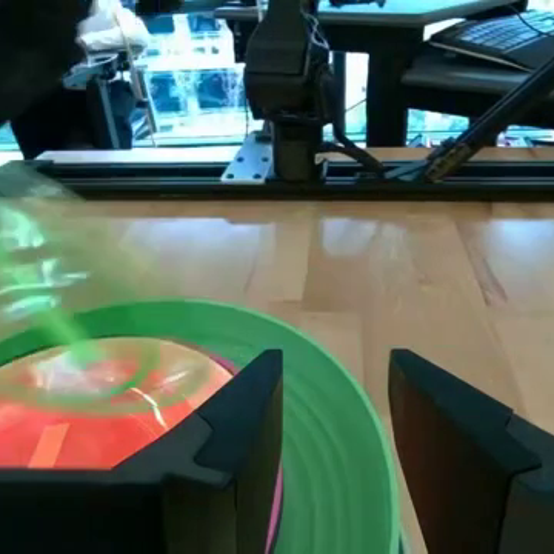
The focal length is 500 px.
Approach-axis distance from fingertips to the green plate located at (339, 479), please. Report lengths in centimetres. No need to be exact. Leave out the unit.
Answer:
9
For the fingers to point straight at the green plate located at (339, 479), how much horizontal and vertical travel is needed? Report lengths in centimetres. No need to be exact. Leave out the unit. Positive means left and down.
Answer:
-1, +11
